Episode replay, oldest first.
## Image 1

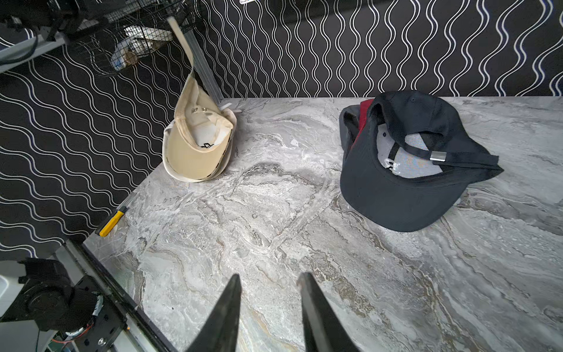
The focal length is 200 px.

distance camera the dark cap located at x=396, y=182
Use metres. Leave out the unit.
0.344
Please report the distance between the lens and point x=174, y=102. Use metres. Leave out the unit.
0.818
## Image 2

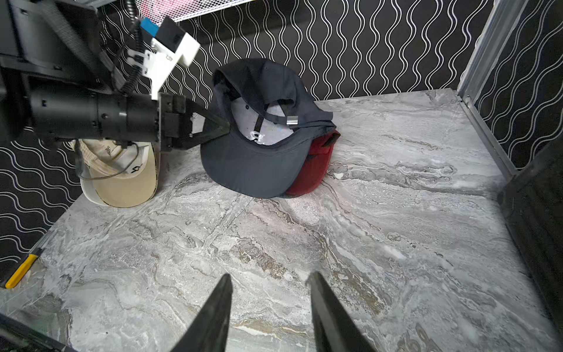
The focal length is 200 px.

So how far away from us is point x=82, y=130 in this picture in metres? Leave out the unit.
0.235
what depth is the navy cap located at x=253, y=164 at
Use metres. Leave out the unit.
0.351
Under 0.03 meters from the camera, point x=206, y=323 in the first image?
No
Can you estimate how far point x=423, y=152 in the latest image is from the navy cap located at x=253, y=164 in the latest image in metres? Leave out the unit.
0.395
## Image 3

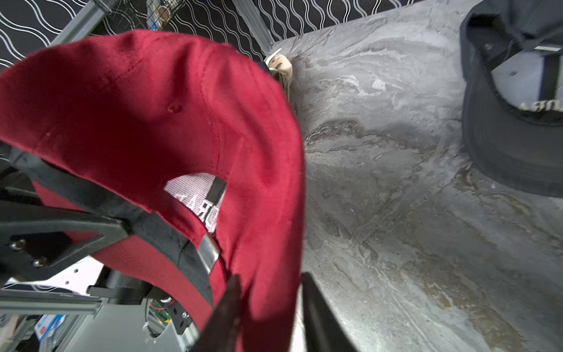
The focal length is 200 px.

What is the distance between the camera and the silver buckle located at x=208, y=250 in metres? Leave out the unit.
0.130
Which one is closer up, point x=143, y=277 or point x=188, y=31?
point x=143, y=277
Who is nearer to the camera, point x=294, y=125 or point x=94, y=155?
point x=294, y=125
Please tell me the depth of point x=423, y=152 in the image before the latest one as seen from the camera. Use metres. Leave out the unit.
0.450
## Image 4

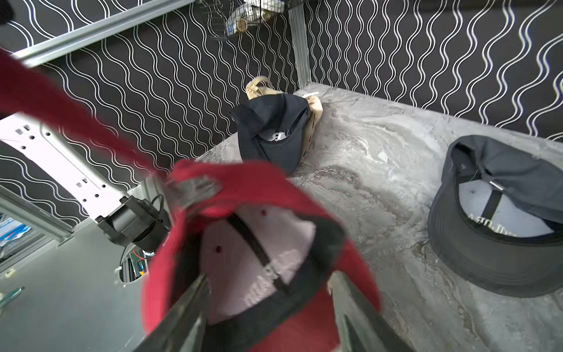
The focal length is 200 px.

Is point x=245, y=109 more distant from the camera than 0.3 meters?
Yes
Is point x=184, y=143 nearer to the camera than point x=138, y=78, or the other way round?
point x=138, y=78
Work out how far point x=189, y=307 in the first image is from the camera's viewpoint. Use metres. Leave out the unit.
0.361
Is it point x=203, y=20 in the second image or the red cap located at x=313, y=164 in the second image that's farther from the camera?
point x=203, y=20 in the second image
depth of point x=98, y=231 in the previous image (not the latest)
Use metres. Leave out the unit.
0.146
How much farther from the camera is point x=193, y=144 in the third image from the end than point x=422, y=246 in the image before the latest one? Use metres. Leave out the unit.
0.067
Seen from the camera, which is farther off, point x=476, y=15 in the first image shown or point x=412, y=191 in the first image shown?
point x=476, y=15 in the first image shown
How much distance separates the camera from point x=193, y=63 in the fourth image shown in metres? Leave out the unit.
0.634
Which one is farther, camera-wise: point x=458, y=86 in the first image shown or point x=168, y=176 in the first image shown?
point x=168, y=176 in the first image shown
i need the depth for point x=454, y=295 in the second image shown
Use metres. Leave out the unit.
0.282
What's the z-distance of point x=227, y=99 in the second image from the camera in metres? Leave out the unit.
0.340
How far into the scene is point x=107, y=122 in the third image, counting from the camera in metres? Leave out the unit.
0.131
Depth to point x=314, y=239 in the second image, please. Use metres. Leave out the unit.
0.380
